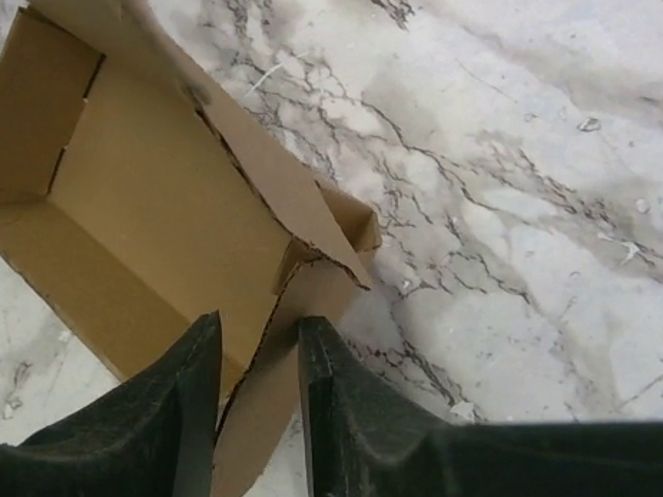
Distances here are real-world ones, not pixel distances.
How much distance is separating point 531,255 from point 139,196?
0.598 ft

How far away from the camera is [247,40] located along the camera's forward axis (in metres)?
0.31

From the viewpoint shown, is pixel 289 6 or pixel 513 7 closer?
pixel 513 7

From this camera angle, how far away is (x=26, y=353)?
0.28 meters

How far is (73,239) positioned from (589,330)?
0.24m

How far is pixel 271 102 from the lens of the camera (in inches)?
11.57

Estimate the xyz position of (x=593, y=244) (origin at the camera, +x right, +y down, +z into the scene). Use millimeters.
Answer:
(105, -2, 234)

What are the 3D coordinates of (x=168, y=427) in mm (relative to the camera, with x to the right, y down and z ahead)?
(-23, 26, 79)

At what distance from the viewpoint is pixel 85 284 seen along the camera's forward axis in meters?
0.26

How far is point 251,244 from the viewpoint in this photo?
0.24 metres

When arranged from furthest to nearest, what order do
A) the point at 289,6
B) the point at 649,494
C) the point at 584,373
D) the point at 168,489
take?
the point at 289,6, the point at 584,373, the point at 168,489, the point at 649,494

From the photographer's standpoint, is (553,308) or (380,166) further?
(380,166)

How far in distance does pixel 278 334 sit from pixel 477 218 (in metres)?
0.13

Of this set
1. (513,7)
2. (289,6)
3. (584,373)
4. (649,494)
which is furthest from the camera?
(289,6)

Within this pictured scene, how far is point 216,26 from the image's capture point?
0.32 meters

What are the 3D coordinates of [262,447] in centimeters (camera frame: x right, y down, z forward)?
(-2.3, 6.5, 18.3)

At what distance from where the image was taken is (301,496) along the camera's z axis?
224 mm

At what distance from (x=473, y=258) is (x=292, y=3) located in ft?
0.58

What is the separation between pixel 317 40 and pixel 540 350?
0.623 ft

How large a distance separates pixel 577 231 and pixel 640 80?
7.5 centimetres

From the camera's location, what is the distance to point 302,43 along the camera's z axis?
0.992 ft

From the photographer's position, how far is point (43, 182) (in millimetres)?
295
